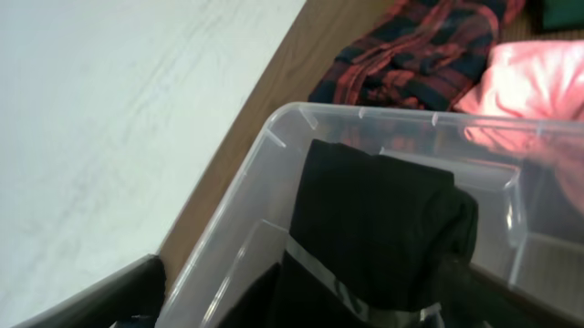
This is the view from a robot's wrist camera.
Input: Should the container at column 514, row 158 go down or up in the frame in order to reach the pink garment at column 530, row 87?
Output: up
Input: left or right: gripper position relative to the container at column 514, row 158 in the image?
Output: left
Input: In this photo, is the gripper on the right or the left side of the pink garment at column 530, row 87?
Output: left
